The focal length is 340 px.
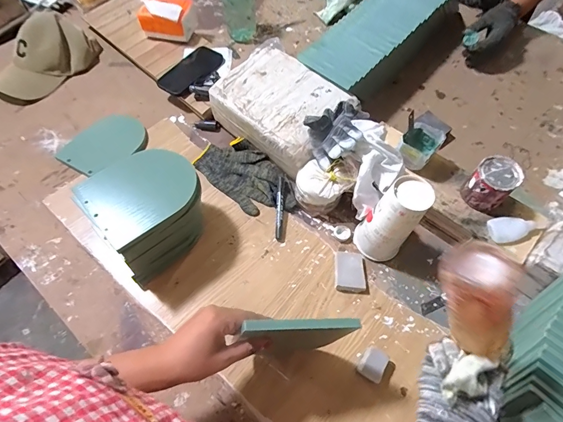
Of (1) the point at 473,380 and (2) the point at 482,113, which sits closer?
(1) the point at 473,380

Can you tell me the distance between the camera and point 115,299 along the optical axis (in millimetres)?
582

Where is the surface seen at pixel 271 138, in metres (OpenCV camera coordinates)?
(-0.020, -0.142, 0.663)

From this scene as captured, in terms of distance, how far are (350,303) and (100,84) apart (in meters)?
0.843

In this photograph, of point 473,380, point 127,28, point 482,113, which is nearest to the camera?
point 473,380

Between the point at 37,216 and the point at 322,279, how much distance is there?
575 mm

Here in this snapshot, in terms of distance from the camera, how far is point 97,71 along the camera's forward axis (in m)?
0.912

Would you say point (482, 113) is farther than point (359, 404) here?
Yes

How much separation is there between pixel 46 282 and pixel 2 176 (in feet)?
0.971

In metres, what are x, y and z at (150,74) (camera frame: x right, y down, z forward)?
(-0.343, -0.357, 0.876)

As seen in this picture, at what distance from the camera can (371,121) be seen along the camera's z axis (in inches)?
24.83

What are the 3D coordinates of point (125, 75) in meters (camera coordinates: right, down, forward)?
(-0.421, -0.366, 0.901)

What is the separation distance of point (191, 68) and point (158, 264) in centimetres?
52.4

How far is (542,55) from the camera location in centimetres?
87.1

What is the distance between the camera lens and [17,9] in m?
0.929

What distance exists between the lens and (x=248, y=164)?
72.1 cm

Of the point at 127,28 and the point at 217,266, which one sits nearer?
the point at 217,266

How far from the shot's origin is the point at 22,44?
0.791 meters

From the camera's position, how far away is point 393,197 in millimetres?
515

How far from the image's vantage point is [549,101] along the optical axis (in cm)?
81.1

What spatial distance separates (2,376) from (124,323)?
15.43 inches

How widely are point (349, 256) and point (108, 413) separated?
0.491 metres

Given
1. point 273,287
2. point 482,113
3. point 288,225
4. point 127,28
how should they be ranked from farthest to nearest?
point 127,28 > point 482,113 > point 288,225 > point 273,287
